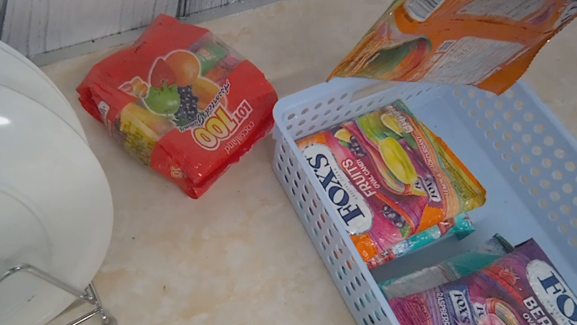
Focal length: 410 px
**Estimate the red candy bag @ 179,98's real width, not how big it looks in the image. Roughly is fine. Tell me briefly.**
The red candy bag @ 179,98 measures 15 centimetres across.

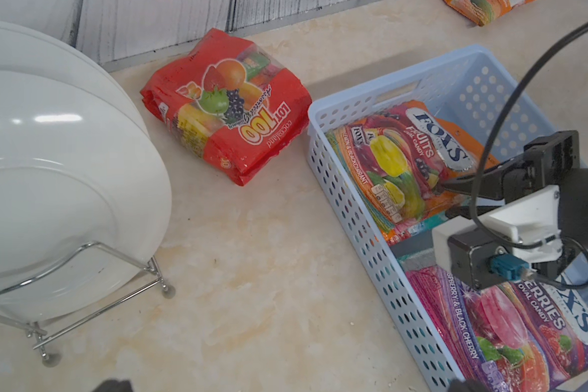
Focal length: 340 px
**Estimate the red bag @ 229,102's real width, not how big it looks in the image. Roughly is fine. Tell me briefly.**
The red bag @ 229,102 measures 15 centimetres across.

